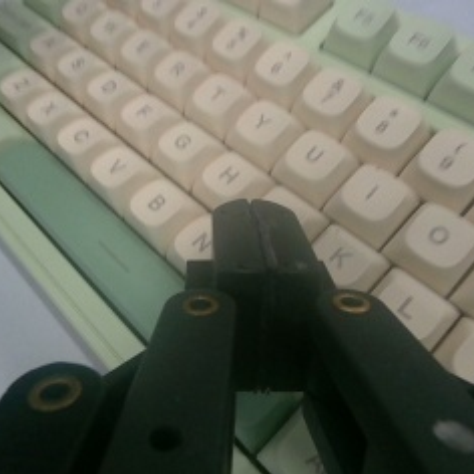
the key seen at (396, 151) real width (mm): 16
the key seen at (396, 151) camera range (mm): 111
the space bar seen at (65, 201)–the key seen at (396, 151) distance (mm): 92
